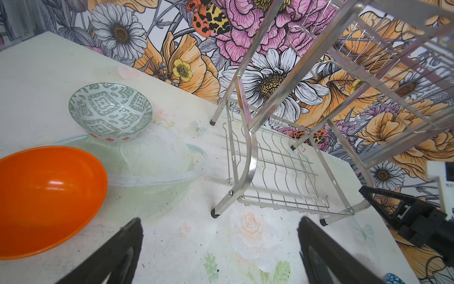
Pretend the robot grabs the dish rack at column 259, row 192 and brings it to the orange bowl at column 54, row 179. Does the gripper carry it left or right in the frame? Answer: left
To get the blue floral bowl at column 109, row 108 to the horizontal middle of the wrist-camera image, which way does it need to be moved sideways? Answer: right
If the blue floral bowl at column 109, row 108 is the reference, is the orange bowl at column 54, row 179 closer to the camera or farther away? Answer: closer
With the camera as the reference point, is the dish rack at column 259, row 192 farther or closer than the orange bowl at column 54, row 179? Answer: farther
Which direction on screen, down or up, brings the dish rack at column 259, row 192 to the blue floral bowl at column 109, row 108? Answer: up
